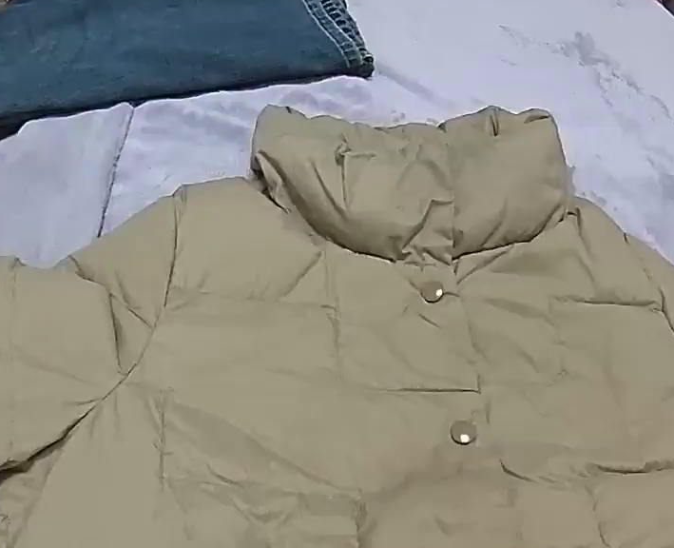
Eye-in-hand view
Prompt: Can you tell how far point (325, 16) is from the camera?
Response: 60.9 cm.

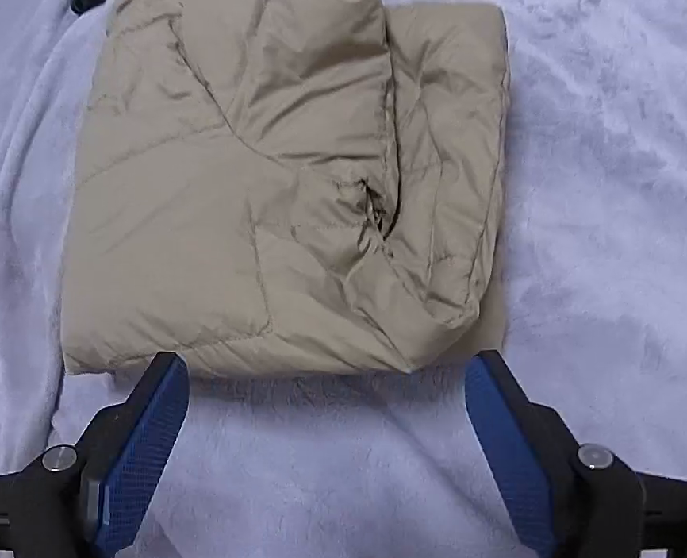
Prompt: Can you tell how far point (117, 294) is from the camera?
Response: 26.6 cm.

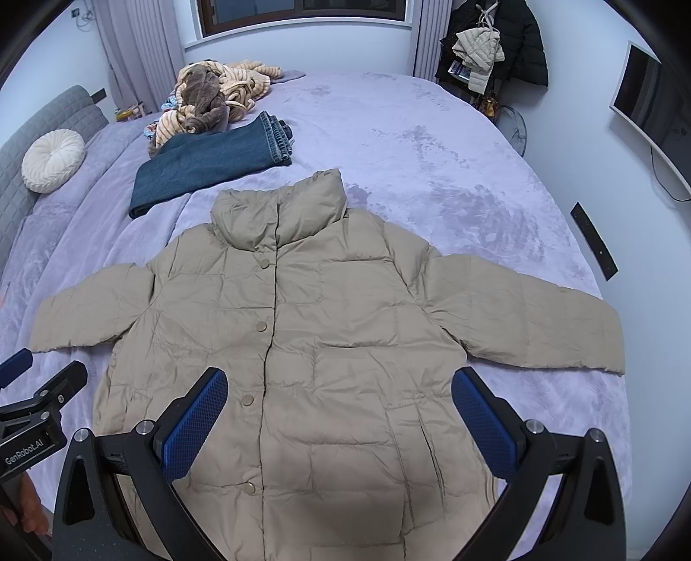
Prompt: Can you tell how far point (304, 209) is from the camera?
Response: 37.9 cm.

